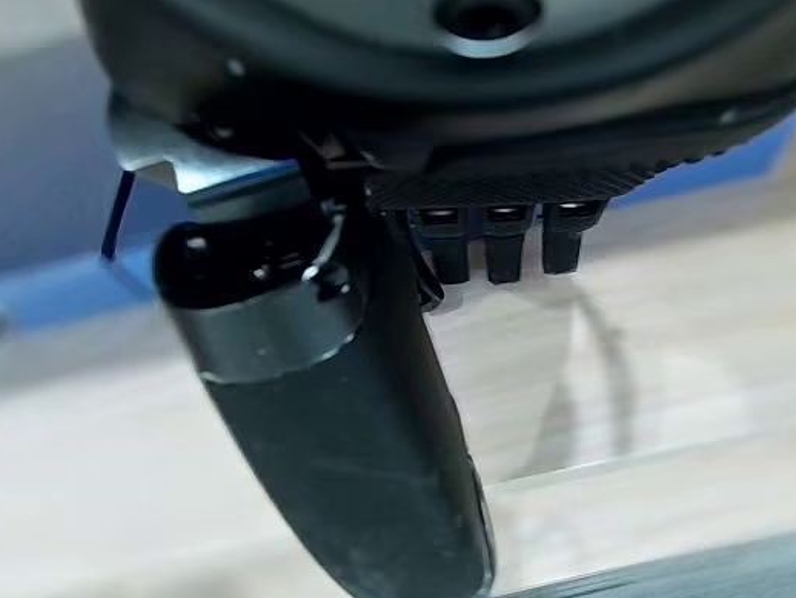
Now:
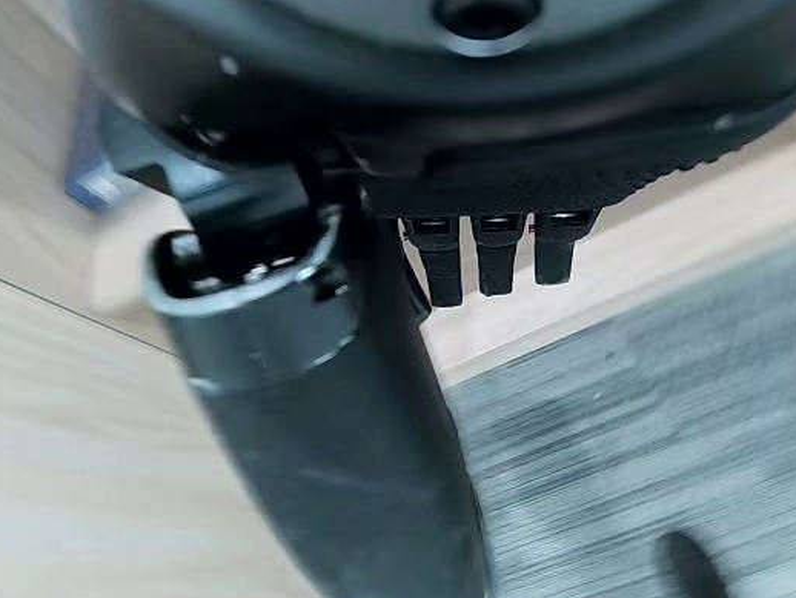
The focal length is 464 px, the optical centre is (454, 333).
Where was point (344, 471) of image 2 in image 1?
on the gripper
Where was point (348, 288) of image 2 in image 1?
on the gripper
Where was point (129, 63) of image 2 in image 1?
on the gripper
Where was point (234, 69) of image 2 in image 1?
on the gripper
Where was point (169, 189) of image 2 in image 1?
on the gripper
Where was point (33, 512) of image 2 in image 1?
out of view
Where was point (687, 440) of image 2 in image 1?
out of view
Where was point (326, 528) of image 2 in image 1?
on the gripper
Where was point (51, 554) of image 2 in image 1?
out of view
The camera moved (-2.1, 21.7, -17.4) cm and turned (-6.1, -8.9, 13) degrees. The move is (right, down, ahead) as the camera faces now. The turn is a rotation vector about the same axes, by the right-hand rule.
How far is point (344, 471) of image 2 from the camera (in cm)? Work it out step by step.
Same point in image 1: it moves with the camera, so can't triangulate
Depth ≈ 7.3 cm
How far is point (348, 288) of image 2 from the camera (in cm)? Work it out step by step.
Same point in image 1: it moves with the camera, so can't triangulate
Depth ≈ 6.0 cm
